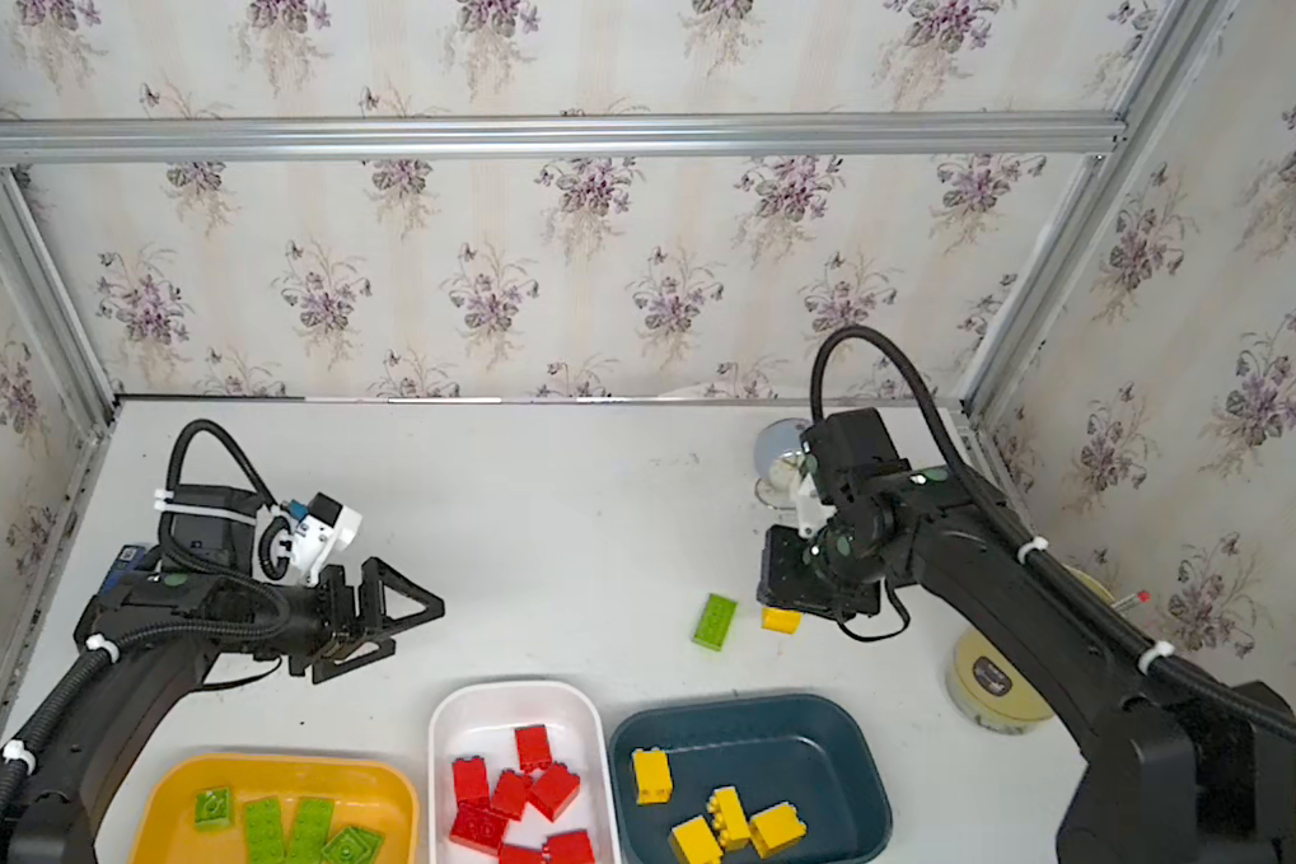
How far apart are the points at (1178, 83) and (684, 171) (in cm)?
49.0
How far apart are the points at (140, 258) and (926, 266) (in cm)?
97.0
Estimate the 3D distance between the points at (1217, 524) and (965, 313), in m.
0.416
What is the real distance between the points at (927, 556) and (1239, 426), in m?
0.499
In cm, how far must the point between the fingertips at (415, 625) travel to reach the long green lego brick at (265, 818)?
24.2
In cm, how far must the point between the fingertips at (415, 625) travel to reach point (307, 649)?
10.7
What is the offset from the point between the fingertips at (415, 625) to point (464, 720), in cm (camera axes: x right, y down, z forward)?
3.9, 10.4, 8.2
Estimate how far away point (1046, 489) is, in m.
1.168
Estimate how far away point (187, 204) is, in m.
1.103
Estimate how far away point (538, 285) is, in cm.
117.7
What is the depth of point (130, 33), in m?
0.954
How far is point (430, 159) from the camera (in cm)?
106.9
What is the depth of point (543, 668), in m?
0.990
